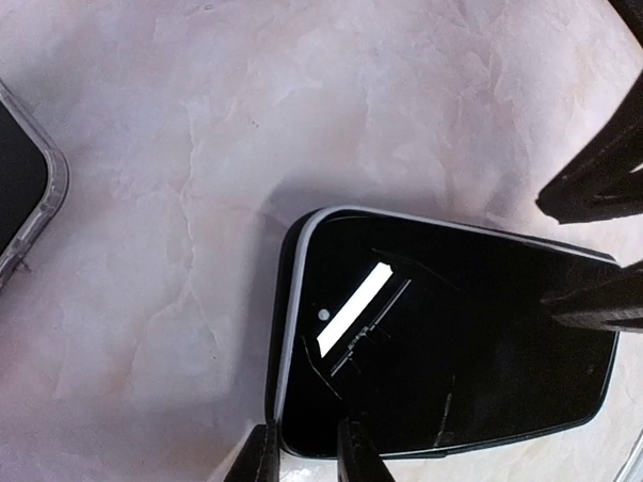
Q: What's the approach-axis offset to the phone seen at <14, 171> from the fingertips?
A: The phone seen at <14, 171>: 1.2 inches.
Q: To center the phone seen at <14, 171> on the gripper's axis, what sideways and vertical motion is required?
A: Go 3.5 inches to the left and 2.7 inches up.
